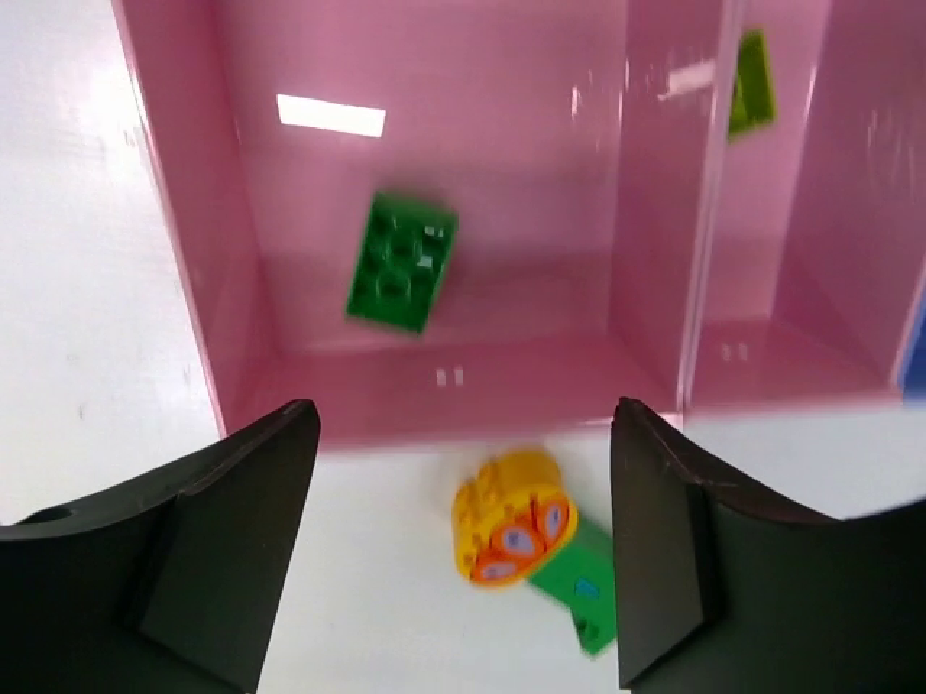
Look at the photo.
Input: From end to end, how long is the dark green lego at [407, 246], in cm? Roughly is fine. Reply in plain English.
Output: The length of the dark green lego at [407, 246] is about 4 cm.
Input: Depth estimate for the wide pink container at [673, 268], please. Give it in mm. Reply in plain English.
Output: In camera coordinates, the wide pink container at [673, 268] has a depth of 179 mm.
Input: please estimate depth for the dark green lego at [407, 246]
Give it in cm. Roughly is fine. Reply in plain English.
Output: From the lens, the dark green lego at [407, 246] is about 19 cm away.
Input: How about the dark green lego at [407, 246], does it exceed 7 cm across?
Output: Nope.
